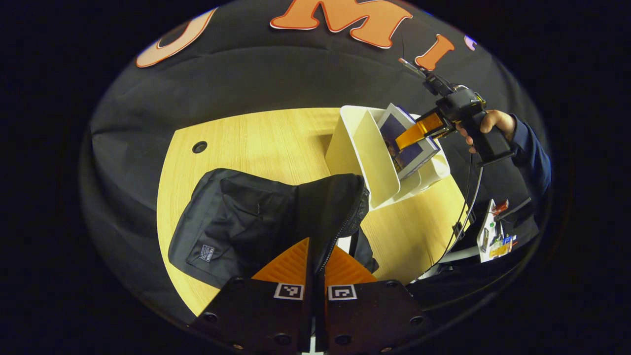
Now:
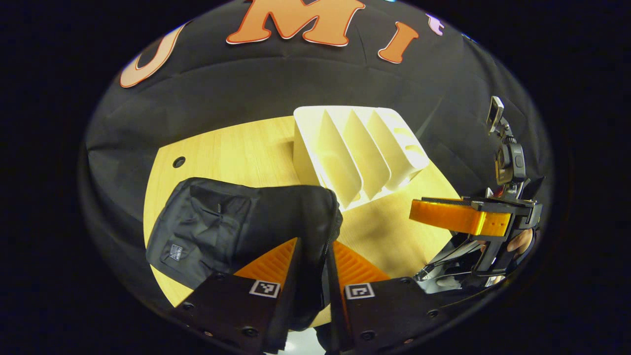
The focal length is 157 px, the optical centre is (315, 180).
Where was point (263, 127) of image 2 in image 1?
[293, 117]
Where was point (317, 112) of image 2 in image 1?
[359, 112]
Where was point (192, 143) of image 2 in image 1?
[214, 127]
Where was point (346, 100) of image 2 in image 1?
[376, 99]
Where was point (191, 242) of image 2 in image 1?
[225, 242]
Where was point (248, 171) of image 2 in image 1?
[280, 164]
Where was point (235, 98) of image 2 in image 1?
[268, 85]
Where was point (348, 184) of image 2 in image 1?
[384, 188]
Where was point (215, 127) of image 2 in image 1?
[241, 113]
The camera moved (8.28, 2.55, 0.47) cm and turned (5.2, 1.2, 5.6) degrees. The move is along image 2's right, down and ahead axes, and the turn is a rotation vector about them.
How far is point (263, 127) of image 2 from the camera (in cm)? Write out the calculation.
Same point in image 1: (293, 117)
Lens distortion: too large to triangulate
Depth ≈ 54.2 cm
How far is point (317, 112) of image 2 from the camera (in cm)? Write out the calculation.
Same point in image 1: (359, 112)
Lens distortion: too large to triangulate
Depth ≈ 36.0 cm
